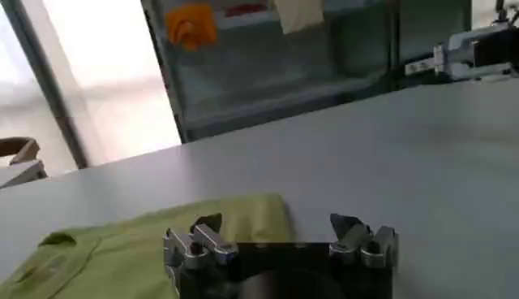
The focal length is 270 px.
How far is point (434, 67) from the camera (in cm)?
24.5
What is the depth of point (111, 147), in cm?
166.6
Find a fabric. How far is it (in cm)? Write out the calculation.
Pixel: (190, 19)
Opposite edges: (167, 32), (214, 21)
Span in the image = sqrt((214 - 167)^2 + (32 - 21)^2) = 48 px
True span: about 18.3 cm
Distance from the camera = focal length * true span / span in the image = 270 * 18.3 / 48 = 102.9 cm
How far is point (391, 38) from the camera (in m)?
1.14
